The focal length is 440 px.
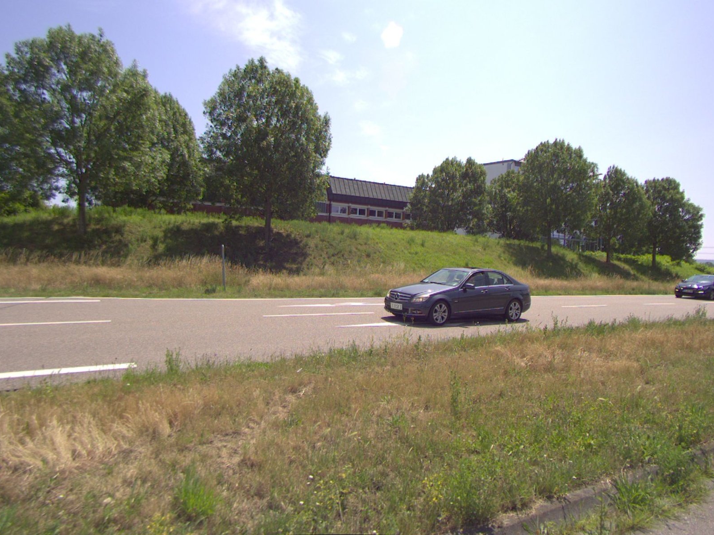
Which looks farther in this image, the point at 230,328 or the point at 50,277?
the point at 50,277

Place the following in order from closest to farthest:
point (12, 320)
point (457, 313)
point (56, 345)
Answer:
point (56, 345), point (12, 320), point (457, 313)

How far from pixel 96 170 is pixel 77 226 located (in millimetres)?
3586

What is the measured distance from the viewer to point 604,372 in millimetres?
5339

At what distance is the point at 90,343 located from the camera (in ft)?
22.3

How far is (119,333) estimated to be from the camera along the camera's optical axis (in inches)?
305

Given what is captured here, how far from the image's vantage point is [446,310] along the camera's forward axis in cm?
1162

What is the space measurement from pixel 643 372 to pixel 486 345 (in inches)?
78.3

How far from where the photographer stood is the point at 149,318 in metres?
9.29

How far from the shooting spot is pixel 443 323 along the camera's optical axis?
10.6 metres

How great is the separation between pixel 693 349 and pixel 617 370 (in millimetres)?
2841

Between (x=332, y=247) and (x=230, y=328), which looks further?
(x=332, y=247)

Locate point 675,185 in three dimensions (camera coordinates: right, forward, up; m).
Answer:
(35.13, 49.70, 8.72)

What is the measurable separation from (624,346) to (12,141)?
26989 mm

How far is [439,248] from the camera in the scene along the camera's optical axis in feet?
112

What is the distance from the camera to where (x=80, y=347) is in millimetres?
6505

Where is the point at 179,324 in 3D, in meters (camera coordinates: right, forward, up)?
(-3.62, 8.82, -1.11)

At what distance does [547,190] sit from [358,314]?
1287 inches

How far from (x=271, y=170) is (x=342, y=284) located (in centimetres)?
1008

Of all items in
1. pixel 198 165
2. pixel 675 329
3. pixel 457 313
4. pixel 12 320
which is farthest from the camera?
pixel 198 165

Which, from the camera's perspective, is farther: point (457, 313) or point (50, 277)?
point (50, 277)

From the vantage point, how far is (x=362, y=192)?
51.3 metres

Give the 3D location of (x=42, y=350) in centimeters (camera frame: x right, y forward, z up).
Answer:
(-467, 638, -119)
